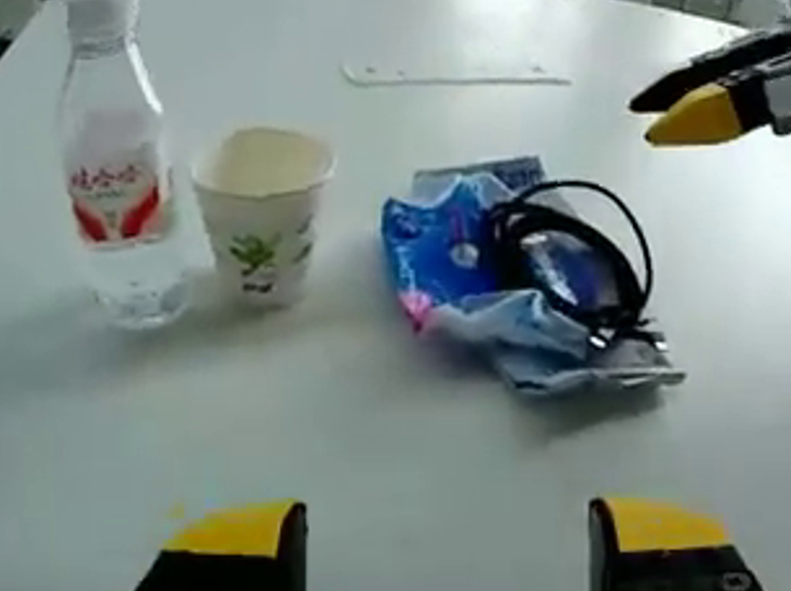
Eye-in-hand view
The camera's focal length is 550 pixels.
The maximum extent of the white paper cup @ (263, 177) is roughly 0.092 metres.
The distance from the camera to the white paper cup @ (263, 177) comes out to 0.292 metres.
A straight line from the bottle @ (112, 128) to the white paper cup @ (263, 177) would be 0.107 metres long.
